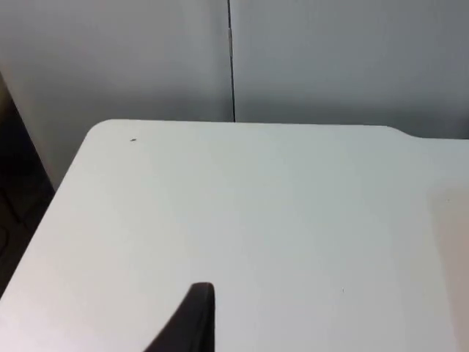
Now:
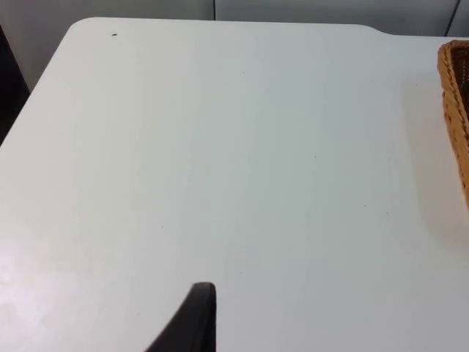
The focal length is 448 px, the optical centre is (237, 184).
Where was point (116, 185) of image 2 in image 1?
[128, 328]
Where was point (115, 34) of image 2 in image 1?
[134, 139]
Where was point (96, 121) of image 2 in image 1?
[110, 245]
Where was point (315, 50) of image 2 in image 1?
[339, 157]
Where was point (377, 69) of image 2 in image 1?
[406, 179]
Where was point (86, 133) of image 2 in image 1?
[99, 260]
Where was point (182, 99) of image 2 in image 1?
[200, 217]
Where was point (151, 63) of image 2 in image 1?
[169, 174]
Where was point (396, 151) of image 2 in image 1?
[434, 285]
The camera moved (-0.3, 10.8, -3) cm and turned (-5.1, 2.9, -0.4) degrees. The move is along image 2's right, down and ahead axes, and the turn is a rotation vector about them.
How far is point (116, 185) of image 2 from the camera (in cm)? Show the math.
In image 1: (128, 328)
Lens distortion: small
With the camera's turn undone = (128, 328) rotated by (5.1, -2.9, 0.4) degrees = (106, 286)
Parallax in y = 286 - 185 = 101 px
Pixels from centre = 286 - 184 = 102 px
Depth = (focal length * move down - pixels from centre * move ahead) / parallax = (448 * 10.8 - 102 * (-3)) / 101 = (4838.4 - (-306)) / 101 = 5144.4 / 101 = 50.9 cm
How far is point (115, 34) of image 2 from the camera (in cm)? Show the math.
In image 1: (134, 139)
Lens distortion: small
With the camera's turn undone = (134, 139) rotated by (5.1, -2.9, 0.4) degrees = (109, 97)
Parallax in y = 97 - 34 = 63 px
Pixels from centre = 97 - 184 = -87 px
Depth = (focal length * move down - pixels from centre * move ahead) / parallax = (448 * 10.8 - (-87) * (-3)) / 63 = (4838.4 - 261) / 63 = 4577.4 / 63 = 72.7 cm
